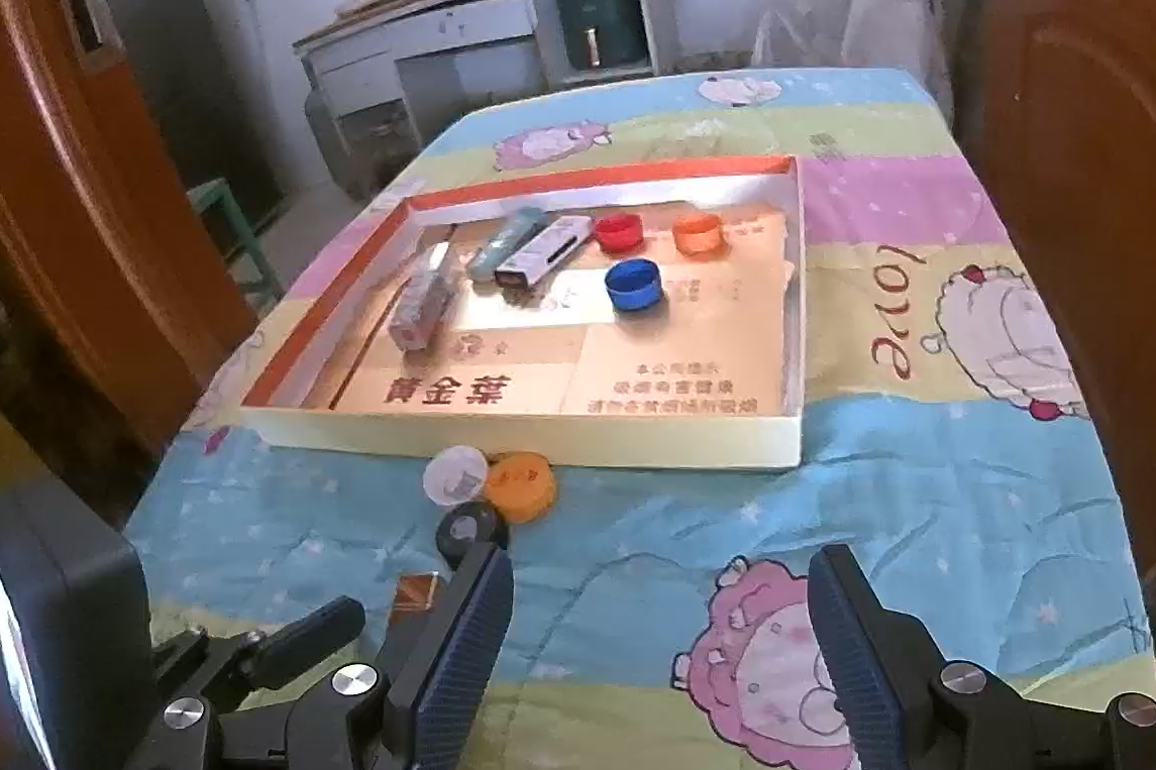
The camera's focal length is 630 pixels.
Prompt: Can you confirm whether the orange cap at (522, 487) is wider than 1 centimeter?
Options: No | Yes
Response: Yes

Prompt: Tell me the move, in the camera's own directions (left/right, up/down, forward/back), that brings the orange cap at (522, 487) to where the white cap at (454, 474) is.
Options: right: 3.3 centimeters; up: 0.4 centimeters; forward: 0.8 centimeters | left: 3.3 centimeters; up: 0.4 centimeters; forward: 0.8 centimeters
Response: left: 3.3 centimeters; up: 0.4 centimeters; forward: 0.8 centimeters

